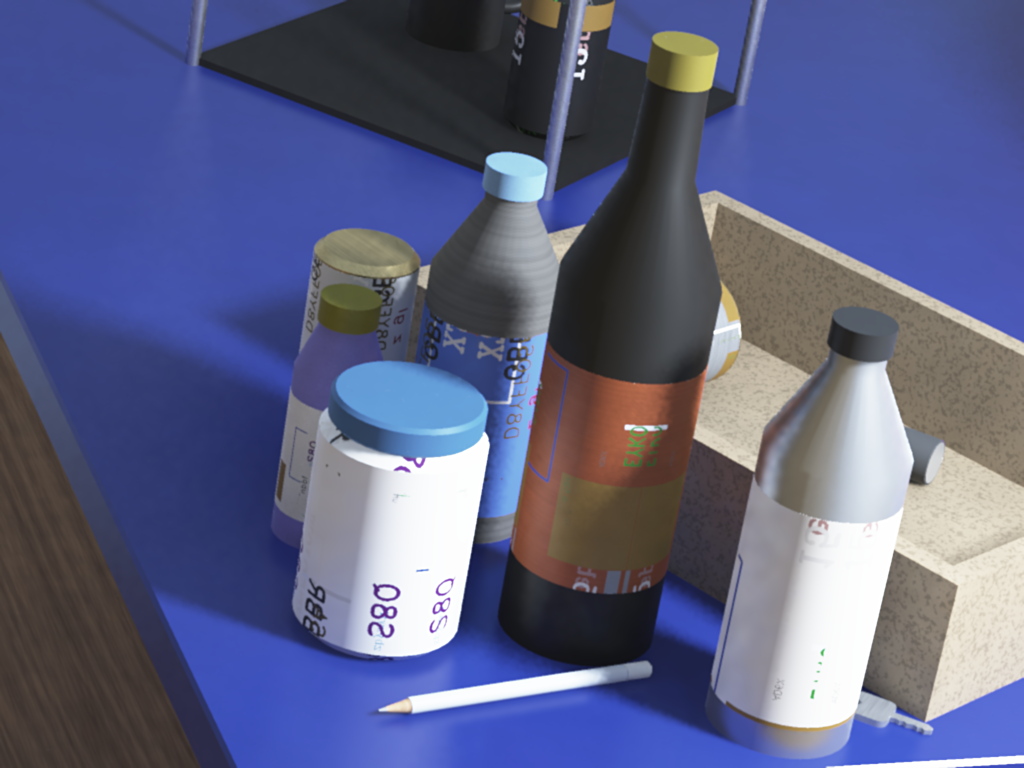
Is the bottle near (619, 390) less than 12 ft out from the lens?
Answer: yep
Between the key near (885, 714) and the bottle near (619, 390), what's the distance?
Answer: 0.7 ft
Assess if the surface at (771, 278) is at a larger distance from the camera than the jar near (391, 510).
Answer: yep
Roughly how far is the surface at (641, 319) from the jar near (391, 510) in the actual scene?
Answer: 0.5 ft
